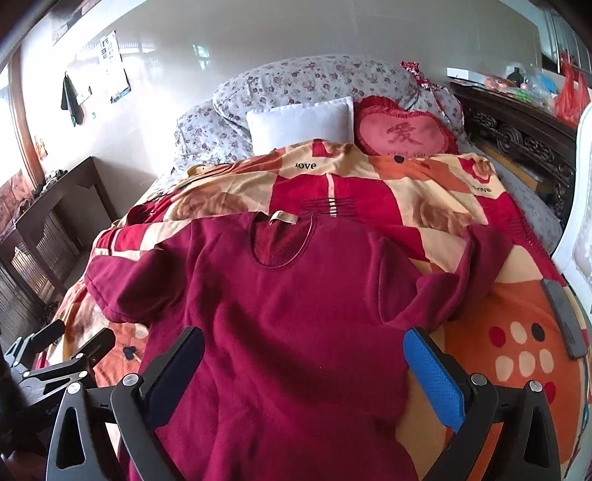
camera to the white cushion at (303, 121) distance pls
77.8 cm
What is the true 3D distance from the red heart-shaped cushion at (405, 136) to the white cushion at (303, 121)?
37.1 cm
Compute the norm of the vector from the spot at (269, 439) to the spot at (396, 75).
118.0 cm
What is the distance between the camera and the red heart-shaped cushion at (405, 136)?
73.8 cm
